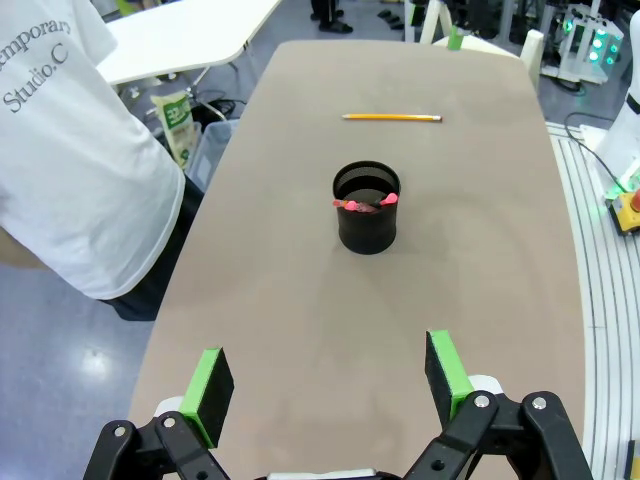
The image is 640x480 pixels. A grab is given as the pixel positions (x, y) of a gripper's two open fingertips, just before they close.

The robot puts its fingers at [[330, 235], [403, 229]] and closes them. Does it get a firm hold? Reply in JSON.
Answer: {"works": false, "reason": "slips"}

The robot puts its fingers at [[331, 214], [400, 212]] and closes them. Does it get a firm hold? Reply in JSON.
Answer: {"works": true}

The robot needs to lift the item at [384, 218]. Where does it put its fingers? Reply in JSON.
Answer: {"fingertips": [[332, 220], [400, 208]]}

